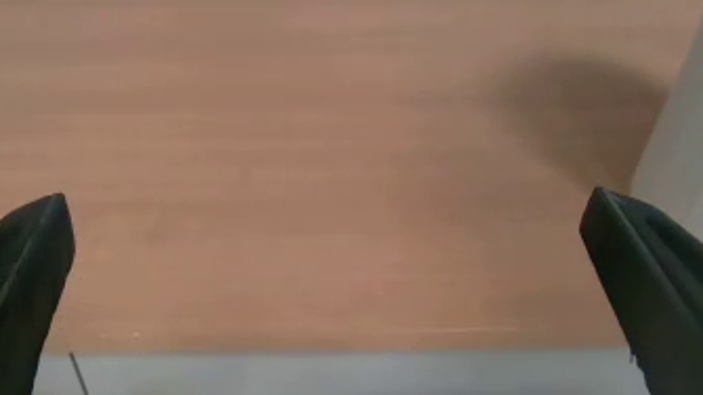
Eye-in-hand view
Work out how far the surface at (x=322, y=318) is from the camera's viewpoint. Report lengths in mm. 417 mm
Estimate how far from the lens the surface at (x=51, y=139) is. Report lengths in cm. 54.7 cm
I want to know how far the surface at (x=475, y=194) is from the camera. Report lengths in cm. 52.0 cm
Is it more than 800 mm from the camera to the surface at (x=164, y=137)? Nope
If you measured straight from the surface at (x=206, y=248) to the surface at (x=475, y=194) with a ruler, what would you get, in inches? 8.0 in
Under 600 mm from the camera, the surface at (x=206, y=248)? Yep
